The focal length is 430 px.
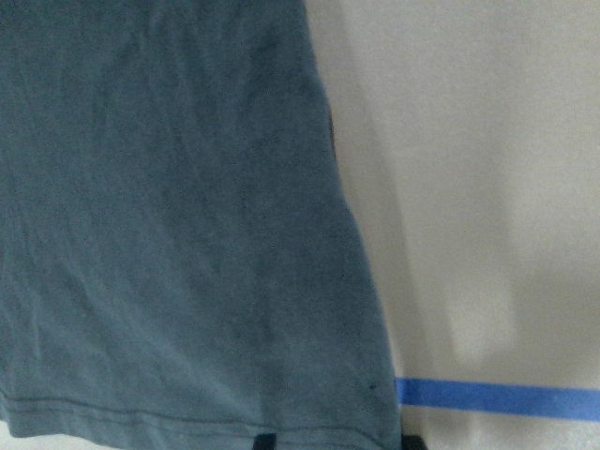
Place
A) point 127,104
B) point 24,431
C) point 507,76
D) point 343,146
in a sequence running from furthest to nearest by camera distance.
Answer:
point 24,431
point 127,104
point 343,146
point 507,76

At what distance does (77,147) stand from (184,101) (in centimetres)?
5.9

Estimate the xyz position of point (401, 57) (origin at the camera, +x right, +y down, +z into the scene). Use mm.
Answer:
(30, -49, 129)

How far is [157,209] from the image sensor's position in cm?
17.2

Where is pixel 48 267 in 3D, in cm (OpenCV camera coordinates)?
(-12.0, 2.1, 20.6)

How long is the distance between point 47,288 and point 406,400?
0.172 metres

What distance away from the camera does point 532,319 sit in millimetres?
127

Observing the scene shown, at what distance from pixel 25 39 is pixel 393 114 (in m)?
0.160

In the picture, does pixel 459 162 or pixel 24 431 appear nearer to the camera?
pixel 459 162

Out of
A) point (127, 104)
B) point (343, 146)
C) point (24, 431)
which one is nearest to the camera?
point (343, 146)

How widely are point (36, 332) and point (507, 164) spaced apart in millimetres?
226

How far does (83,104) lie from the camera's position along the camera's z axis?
0.582 ft

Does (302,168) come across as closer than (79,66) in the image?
Yes

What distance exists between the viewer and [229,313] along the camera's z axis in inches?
6.48

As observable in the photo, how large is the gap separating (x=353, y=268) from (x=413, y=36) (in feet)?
0.241

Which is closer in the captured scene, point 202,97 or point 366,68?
point 366,68

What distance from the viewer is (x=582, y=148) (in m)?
0.115

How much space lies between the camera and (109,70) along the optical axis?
16.9cm

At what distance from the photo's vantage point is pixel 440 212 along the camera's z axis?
13.2cm

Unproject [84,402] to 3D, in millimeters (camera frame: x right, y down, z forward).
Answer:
(-108, 89, 215)

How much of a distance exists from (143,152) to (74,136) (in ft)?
0.124

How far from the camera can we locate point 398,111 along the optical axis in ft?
0.432

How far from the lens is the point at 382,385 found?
144 millimetres
